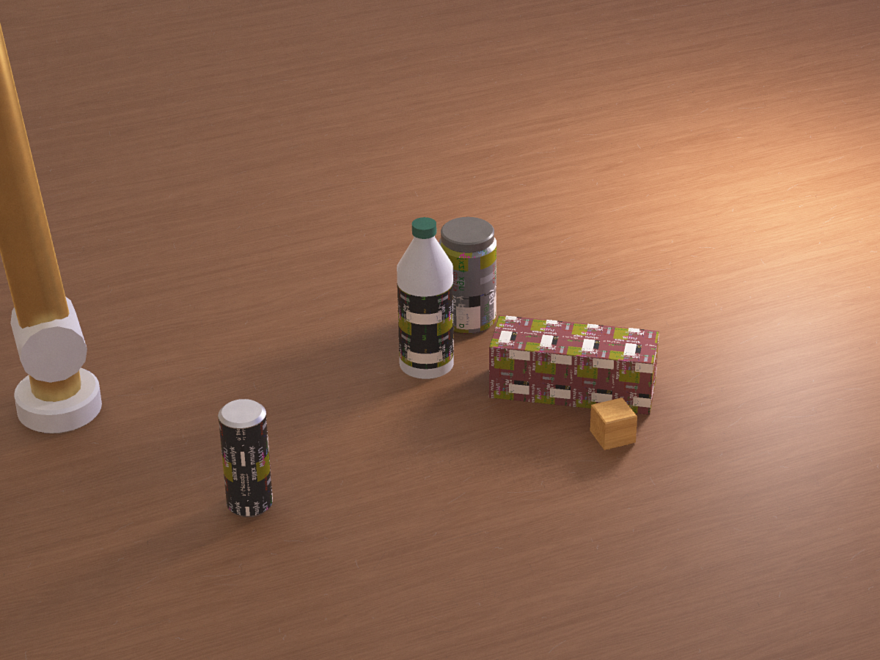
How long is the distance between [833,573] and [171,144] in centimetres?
131.4

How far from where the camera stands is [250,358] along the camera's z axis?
2380mm

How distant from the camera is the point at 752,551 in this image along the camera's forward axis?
205.9 cm

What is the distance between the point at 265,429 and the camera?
2.068 m

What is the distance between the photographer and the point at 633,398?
2.262 meters

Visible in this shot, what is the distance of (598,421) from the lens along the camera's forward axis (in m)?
2.209

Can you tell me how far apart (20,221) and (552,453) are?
676 mm

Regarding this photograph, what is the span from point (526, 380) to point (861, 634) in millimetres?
537

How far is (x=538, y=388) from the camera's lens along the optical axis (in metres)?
2.281

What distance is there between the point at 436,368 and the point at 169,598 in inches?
19.66

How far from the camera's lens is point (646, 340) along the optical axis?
89.32 inches

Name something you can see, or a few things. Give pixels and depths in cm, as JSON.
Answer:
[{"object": "bottle", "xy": [425, 305], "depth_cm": 227.8}, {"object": "box", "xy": [572, 363], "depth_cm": 225.1}]

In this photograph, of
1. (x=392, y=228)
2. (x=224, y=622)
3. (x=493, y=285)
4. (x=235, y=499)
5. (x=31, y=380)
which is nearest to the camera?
(x=224, y=622)

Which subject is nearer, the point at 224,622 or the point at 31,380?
the point at 224,622

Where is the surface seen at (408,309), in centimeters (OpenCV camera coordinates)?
(-3.8, -2.5, 228.9)

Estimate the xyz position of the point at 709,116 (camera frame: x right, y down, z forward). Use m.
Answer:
(0.425, -0.336, 2.923)

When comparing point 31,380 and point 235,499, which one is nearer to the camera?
point 235,499

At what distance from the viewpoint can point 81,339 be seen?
2.197 meters
